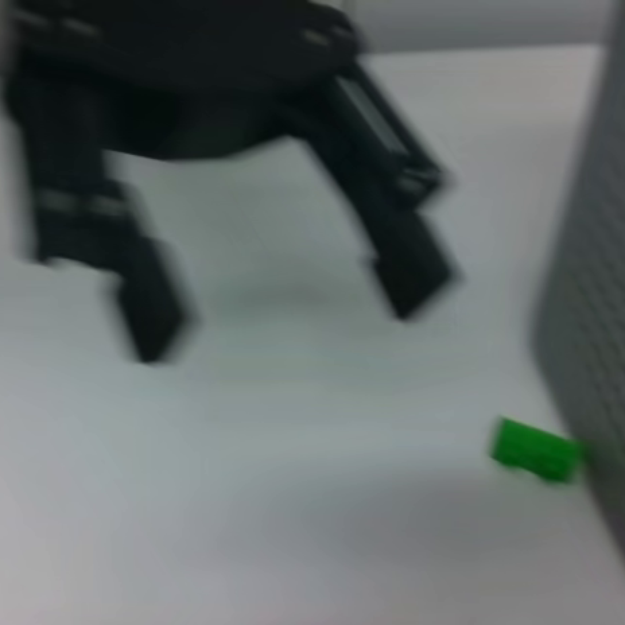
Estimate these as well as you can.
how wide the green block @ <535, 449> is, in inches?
0.7 inches or so.
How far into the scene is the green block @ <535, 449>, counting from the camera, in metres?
I'd estimate 0.310 metres.
